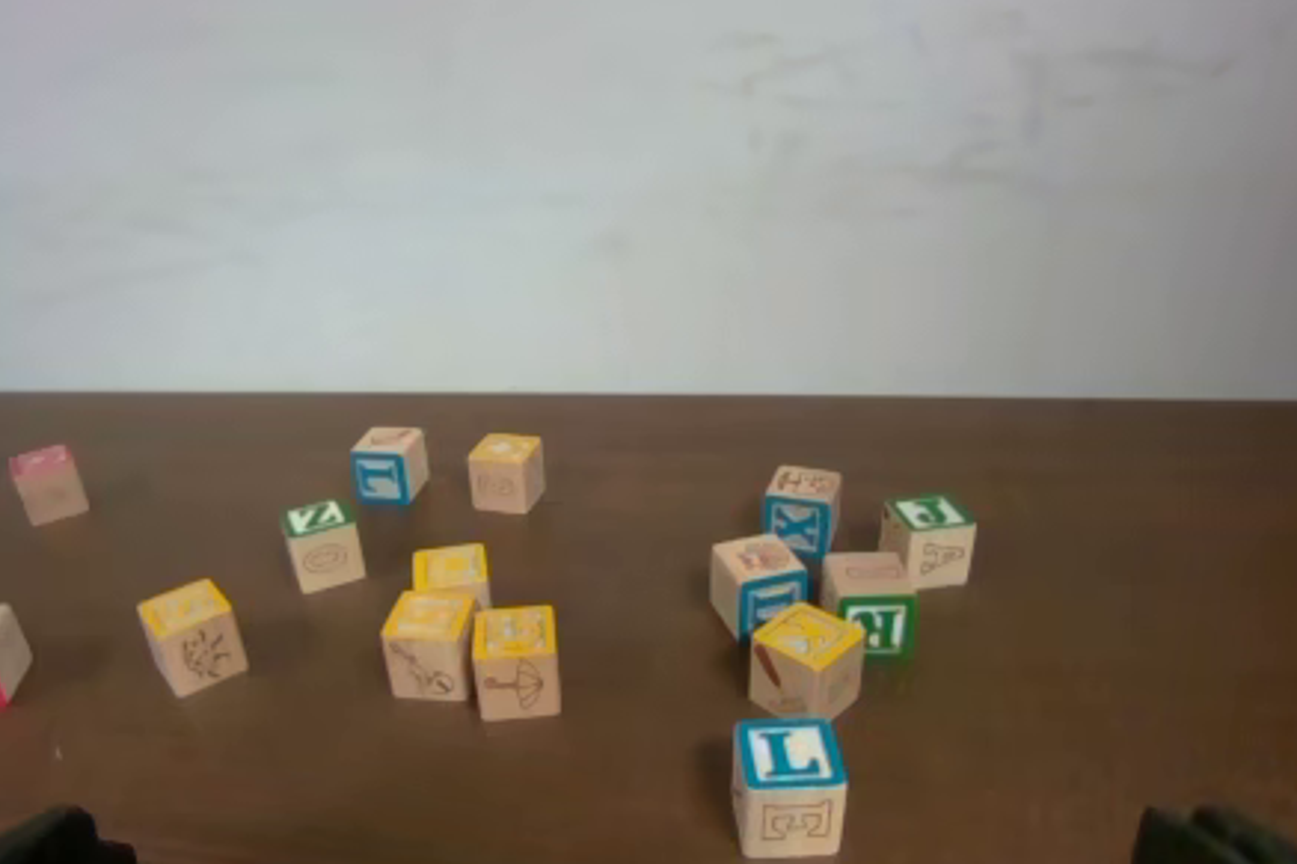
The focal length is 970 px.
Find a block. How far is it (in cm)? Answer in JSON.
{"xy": [787, 764], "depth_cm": 29.7}
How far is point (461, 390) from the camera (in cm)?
64.7
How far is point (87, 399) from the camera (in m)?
0.681
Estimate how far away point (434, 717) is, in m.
0.369
